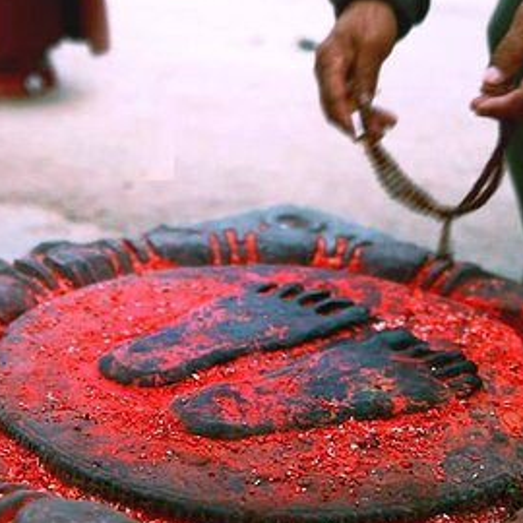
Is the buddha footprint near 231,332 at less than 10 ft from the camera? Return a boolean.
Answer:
True
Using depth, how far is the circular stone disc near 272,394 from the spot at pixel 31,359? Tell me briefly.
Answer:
Approximately 0.7 ft.
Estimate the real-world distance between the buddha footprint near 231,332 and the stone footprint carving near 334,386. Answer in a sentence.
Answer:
They're about 0.4 ft apart.
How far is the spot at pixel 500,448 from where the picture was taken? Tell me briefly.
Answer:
4.6 ft from the camera.
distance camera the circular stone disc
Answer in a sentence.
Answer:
The circular stone disc sits about 4.8 ft away.
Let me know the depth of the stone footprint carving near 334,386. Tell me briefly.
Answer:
Roughly 4.8 ft from the viewpoint.
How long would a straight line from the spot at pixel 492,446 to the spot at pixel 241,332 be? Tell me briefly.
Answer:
Somewhere around 0.9 ft.
